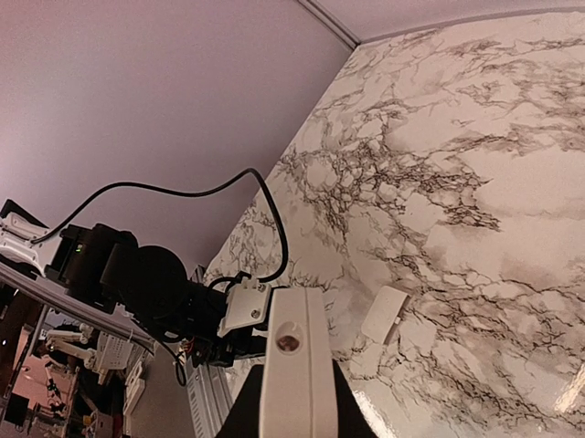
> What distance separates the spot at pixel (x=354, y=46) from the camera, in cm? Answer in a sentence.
From where the picture was taken, the spot at pixel (x=354, y=46) is about 74.8 cm away.
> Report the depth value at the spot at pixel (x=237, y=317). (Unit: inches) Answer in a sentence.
The distance between the lens and the spot at pixel (x=237, y=317) is 10.9 in.
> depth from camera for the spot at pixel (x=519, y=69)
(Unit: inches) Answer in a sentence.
Along the camera's viewing axis, the spot at pixel (x=519, y=69) is 10.8 in out.
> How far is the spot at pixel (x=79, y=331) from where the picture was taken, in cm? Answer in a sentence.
Seen from the camera, the spot at pixel (x=79, y=331) lies at a depth of 111.7 cm.
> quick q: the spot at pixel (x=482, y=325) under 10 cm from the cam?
Nope
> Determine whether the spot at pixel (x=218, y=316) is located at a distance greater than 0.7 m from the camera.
Nope
